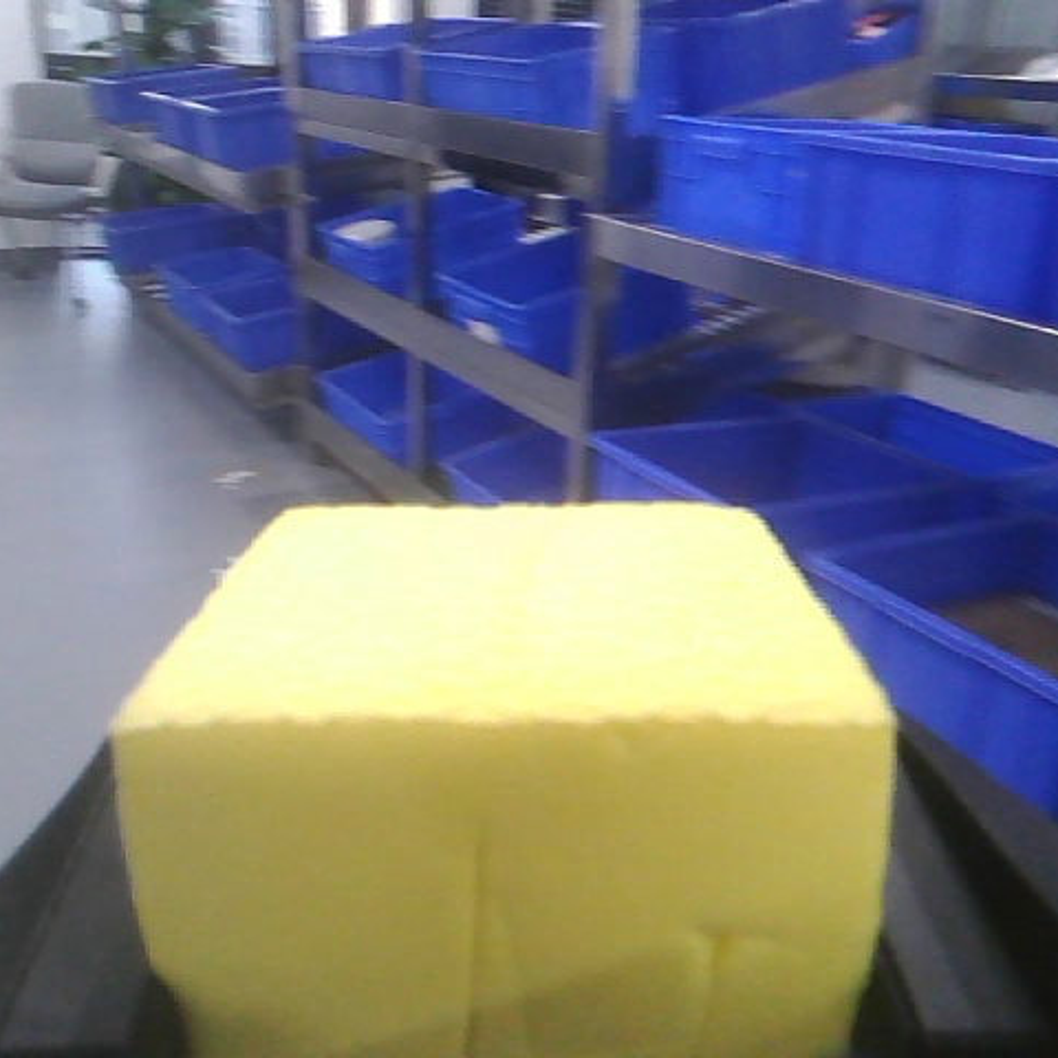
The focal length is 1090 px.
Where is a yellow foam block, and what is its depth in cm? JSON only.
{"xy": [503, 774], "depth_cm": 7.5}
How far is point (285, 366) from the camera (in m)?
2.884
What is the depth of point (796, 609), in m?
0.090
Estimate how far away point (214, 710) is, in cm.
7.6
